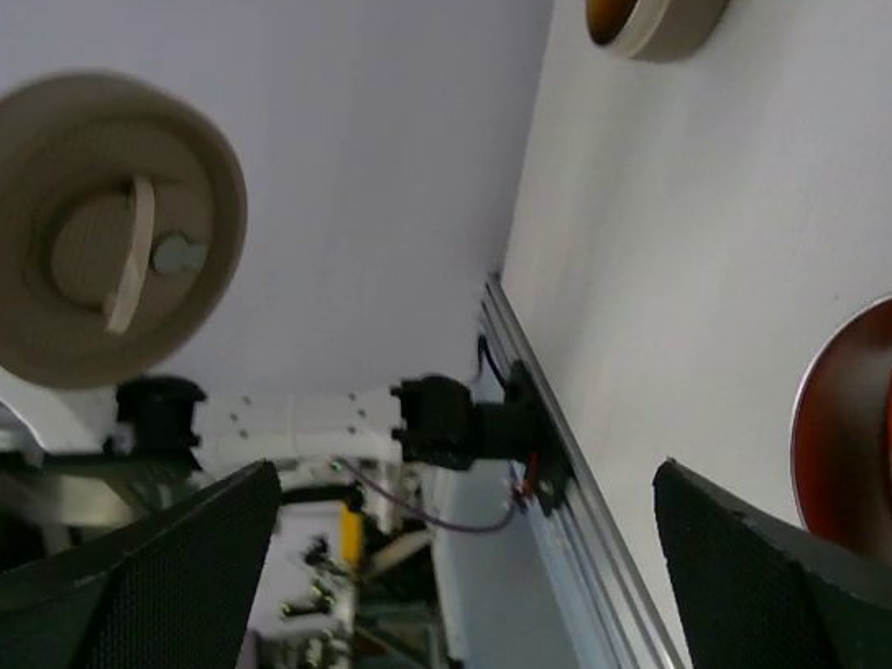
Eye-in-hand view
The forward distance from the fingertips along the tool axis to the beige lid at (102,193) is 0.109 m.
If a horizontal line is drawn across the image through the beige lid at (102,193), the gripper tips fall below it.
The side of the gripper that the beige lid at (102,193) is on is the left.
